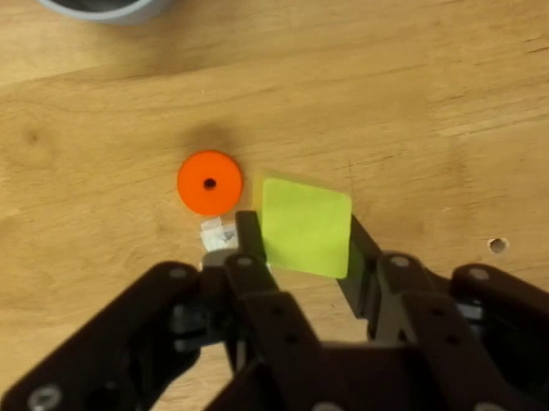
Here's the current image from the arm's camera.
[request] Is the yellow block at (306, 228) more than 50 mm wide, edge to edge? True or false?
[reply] False
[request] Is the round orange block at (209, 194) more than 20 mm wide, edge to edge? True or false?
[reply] True
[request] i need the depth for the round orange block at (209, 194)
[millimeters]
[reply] Roughly 262 mm.
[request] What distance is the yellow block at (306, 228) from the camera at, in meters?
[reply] Somewhere near 0.15 m.
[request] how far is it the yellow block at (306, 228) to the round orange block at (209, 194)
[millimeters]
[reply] They're about 120 mm apart.
